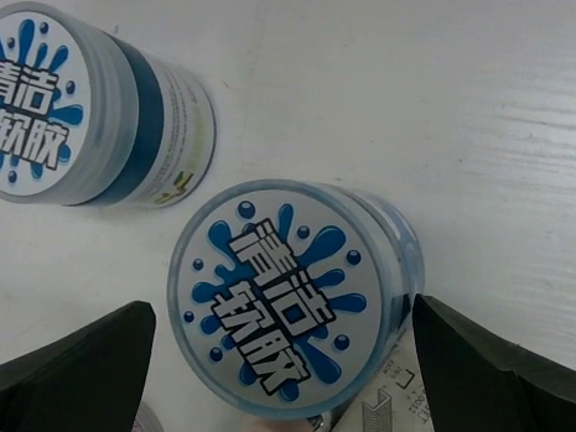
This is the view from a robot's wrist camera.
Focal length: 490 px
If you stretched a string from the spot at pixel [283, 151] straight to the spot at pixel [349, 178], how long would it be, in centimetres?
Answer: Somewhere around 3.0 cm.
Tell me how far into the scene the spot at pixel [535, 92] sits, measured from the camera. Give it in centimetres.
Answer: Around 16.6 cm.
Where along the depth axis is the spot at pixel [502, 193], counting from the camera, in centimetres?
Answer: Estimated at 17.0 cm.
Looking at this photo, is the spot at pixel [328, 128] farther from the camera than the spot at pixel [572, 345]?
Answer: Yep.
Which object lies further away from the lens, the spot at pixel [484, 399] or the spot at pixel [283, 151]?
Answer: That would be the spot at pixel [283, 151].
What depth does the camera see the spot at pixel [349, 178] at, in centimetres?
Answer: 19.0 cm, roughly.
how far is the spot at pixel [328, 128] from the spot at pixel [535, 92] in real life
Give it in centimetres.
Answer: They're about 7.4 cm apart.
